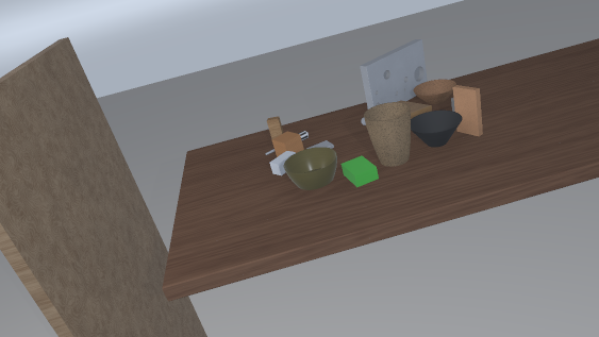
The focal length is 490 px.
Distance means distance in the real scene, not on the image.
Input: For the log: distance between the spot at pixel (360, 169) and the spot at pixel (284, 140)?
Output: 21.3 cm
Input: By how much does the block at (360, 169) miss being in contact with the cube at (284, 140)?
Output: 15.2 cm
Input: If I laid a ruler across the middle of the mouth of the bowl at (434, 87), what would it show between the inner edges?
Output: 9.6 cm
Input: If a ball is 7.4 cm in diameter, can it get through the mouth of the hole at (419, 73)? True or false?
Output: false
